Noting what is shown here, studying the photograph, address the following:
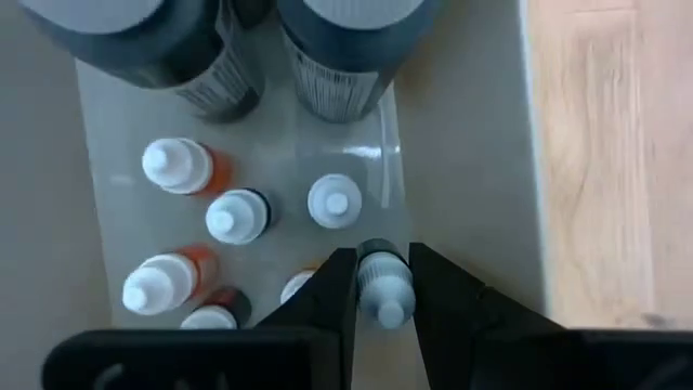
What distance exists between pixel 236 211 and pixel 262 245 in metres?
0.030

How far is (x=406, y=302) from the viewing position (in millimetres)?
85

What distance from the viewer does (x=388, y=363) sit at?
0.130m

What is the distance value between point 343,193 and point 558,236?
0.355 feet

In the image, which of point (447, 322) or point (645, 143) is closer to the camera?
point (447, 322)

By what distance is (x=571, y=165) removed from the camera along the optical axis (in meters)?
0.155

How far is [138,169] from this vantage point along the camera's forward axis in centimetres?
13.4

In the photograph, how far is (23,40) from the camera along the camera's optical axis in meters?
0.125

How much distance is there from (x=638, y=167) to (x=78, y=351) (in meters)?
0.204

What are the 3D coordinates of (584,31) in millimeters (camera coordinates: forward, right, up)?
(153, 105, 74)

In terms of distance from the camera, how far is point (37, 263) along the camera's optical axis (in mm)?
115

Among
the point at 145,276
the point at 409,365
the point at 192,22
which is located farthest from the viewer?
the point at 409,365

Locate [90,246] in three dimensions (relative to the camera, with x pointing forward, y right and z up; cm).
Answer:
(13.2, -9.9, -1.9)

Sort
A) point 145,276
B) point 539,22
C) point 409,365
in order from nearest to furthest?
point 145,276 → point 409,365 → point 539,22

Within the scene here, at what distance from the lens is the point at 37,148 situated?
0.121 meters

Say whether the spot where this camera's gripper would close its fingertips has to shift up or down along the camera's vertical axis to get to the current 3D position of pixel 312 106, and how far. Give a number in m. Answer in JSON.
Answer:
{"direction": "up", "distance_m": 0.049}

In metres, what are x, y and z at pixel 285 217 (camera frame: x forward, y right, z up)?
(0.133, -0.024, -0.007)

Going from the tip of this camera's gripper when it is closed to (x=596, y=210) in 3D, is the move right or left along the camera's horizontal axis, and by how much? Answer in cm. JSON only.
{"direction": "right", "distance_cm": 10.2}

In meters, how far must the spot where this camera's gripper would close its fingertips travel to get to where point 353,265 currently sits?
0.023

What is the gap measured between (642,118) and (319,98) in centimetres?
15.3

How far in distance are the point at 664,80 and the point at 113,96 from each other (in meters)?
0.236

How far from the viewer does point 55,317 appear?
0.386 ft

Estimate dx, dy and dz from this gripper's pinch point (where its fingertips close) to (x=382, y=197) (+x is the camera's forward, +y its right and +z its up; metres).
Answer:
(0.026, 0.003, 0.018)

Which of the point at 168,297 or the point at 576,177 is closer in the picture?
the point at 168,297

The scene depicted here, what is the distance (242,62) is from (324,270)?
0.198ft

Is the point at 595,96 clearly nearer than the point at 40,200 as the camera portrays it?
No

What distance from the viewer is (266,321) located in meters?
0.062
